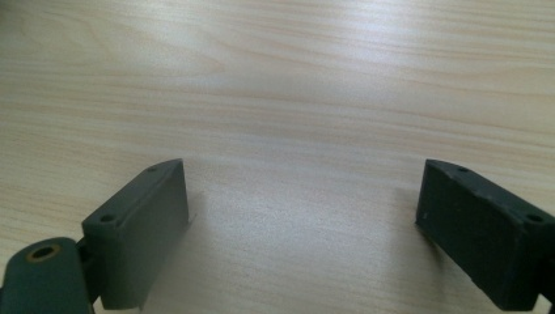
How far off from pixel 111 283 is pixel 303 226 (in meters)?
0.063

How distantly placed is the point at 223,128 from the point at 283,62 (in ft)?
0.158

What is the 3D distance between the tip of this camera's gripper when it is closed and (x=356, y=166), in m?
0.025

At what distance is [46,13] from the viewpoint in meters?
0.157

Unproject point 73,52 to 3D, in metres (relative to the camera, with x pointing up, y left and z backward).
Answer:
(0.053, 0.104, -0.145)

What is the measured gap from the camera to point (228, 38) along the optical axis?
0.495 ft

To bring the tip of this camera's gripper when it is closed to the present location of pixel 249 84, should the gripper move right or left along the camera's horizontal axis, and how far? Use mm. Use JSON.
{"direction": "left", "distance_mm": 22}

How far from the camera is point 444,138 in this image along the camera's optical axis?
0.124 metres

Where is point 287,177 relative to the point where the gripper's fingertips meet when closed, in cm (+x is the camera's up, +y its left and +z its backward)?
(-0.2, 0.5, -0.2)

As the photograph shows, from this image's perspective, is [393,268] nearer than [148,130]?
Yes

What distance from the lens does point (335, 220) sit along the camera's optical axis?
0.350 feet

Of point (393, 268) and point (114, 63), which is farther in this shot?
point (114, 63)

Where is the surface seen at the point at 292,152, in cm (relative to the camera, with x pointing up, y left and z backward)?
(0.2, -0.7, -12.0)

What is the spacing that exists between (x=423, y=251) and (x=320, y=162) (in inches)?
1.96

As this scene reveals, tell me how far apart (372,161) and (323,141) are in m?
0.022

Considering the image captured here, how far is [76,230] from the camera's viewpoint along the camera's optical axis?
0.341 feet

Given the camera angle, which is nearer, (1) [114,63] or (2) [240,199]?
(2) [240,199]

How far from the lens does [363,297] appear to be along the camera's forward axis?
9.5 cm

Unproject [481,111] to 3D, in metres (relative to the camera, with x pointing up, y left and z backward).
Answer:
(0.021, -0.094, -0.131)

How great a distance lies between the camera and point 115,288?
2.44 inches

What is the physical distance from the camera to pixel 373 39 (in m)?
0.152

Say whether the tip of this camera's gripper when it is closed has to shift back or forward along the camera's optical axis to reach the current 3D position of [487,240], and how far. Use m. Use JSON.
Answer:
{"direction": "back", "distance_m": 0.046}

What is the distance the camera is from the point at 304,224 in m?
0.106

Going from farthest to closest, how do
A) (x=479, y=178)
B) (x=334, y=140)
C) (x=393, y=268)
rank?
(x=334, y=140) > (x=393, y=268) > (x=479, y=178)

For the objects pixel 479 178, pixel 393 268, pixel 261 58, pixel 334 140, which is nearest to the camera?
pixel 479 178

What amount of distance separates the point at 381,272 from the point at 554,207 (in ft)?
0.246

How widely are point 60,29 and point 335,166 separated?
0.530ft
